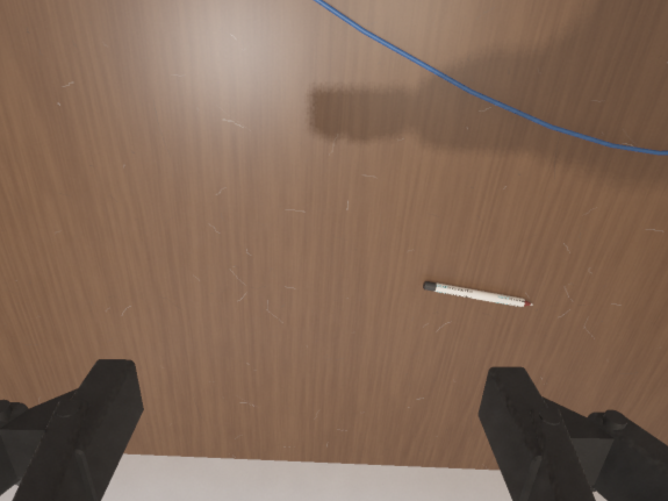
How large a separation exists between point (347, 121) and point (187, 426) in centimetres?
36.3

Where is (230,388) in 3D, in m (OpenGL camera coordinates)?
(-0.104, -0.140, -0.460)

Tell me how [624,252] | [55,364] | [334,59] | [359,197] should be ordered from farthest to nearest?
1. [55,364]
2. [624,252]
3. [359,197]
4. [334,59]

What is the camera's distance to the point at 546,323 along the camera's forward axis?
16.46 inches

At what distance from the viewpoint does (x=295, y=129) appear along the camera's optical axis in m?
0.330

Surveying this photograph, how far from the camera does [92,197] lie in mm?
356

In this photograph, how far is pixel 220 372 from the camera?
44.9 cm

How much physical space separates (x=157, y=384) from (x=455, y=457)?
33.4 centimetres

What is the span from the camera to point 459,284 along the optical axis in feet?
1.301

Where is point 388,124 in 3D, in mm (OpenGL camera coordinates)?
(39, 89, -329)

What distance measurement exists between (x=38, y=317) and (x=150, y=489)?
263 mm

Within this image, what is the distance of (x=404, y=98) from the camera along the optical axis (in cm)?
32.0

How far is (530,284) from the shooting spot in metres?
0.397

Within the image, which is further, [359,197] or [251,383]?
[251,383]

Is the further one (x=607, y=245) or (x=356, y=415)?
(x=356, y=415)

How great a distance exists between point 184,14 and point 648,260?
0.402 m

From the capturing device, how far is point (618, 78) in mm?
314

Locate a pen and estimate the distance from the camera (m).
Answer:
(475,294), 0.393 m
